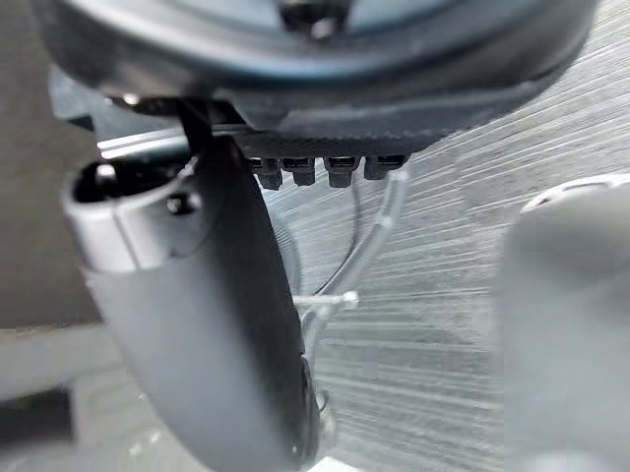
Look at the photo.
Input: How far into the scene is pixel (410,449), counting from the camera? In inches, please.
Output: 28.7
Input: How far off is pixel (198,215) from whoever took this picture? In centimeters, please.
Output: 4.8
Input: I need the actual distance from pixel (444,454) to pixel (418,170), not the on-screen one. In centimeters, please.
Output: 64.8
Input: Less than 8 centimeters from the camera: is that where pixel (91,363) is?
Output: no
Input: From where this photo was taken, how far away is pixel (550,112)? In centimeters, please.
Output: 51.5
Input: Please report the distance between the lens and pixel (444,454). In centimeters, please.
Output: 67.1
